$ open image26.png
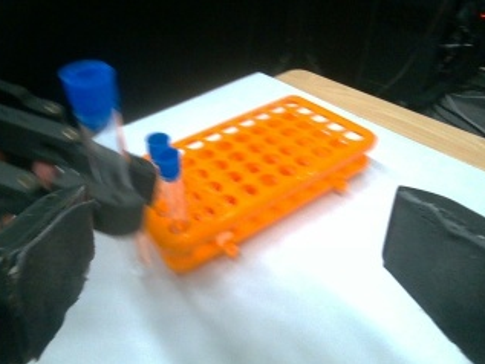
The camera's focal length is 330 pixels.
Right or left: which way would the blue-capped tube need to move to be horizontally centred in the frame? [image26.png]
right
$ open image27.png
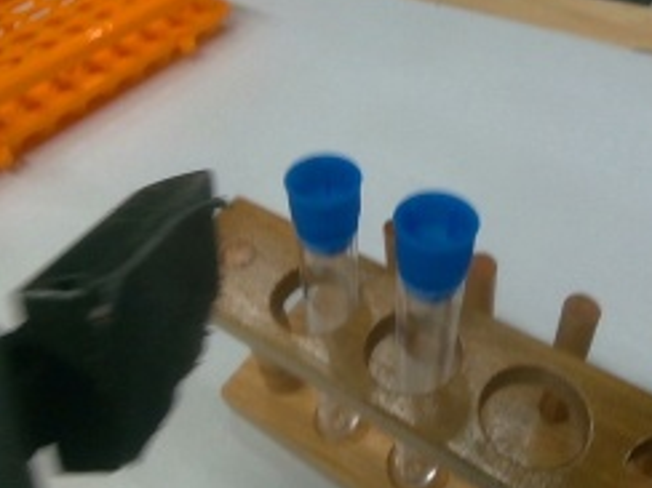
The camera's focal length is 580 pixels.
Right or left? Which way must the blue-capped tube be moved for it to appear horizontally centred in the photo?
left
